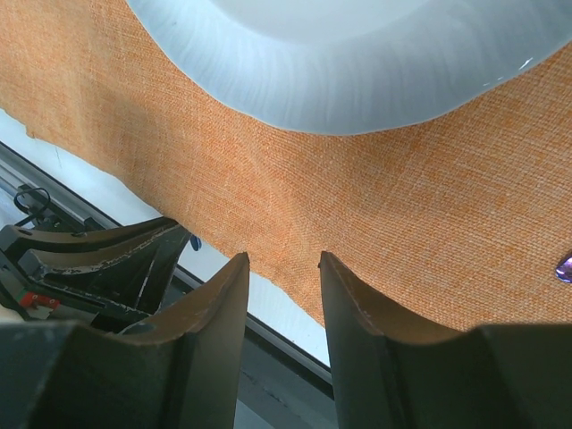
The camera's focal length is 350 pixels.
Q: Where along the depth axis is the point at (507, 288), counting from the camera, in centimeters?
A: 16.2 cm
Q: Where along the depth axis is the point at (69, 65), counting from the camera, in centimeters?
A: 27.2 cm
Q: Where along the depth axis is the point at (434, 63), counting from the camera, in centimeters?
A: 10.4 cm
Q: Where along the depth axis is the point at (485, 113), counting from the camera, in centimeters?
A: 13.2 cm
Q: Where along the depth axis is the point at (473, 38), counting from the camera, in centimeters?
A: 9.7 cm
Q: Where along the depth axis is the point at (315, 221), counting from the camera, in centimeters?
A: 19.9 cm
